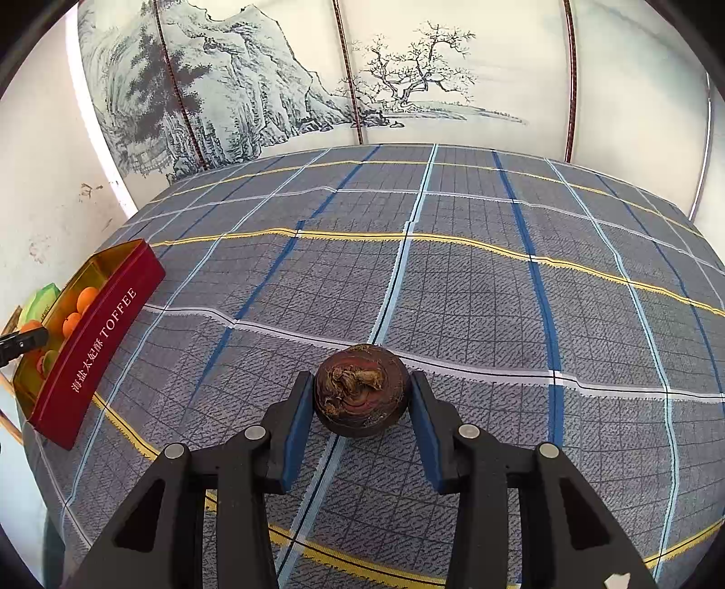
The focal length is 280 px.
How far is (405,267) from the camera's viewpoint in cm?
20.2

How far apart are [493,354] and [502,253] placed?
9.9cm

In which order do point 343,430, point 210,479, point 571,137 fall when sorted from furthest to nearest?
1. point 571,137
2. point 343,430
3. point 210,479

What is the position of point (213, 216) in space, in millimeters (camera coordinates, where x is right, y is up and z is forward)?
(-214, 133, 349)

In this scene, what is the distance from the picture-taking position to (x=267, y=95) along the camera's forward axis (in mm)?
515

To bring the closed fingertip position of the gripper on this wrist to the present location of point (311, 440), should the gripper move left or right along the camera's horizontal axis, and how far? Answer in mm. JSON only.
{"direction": "left", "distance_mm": 26}

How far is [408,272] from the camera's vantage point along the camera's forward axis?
0.650 ft

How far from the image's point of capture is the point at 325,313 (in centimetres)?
18.2

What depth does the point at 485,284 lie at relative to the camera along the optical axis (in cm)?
17.9

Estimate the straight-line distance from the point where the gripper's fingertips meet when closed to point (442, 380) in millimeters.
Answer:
42

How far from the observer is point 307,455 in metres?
0.12

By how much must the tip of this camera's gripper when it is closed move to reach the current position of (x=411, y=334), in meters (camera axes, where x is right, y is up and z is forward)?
(0.028, 0.021, 0.032)

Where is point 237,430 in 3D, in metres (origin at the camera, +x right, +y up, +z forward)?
(-0.067, -0.067, 0.130)

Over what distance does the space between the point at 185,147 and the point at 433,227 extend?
841 mm

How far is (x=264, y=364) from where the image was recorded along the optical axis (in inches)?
6.30

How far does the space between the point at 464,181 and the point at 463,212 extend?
86mm

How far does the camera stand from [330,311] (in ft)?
0.60

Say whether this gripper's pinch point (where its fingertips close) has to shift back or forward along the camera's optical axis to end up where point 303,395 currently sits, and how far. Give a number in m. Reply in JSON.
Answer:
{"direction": "back", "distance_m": 0.029}

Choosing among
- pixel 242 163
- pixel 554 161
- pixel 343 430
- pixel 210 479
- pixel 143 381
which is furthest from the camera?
pixel 242 163

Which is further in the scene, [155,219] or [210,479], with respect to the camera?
[155,219]

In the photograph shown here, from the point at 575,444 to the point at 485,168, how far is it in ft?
1.19

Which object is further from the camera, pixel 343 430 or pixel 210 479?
pixel 343 430

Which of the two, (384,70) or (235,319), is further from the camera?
(384,70)

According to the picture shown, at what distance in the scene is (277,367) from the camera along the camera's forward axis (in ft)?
0.52

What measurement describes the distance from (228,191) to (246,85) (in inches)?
14.42

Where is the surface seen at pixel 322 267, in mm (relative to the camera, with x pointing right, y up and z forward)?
(-30, 32, 217)

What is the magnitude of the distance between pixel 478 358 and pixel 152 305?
0.29 metres
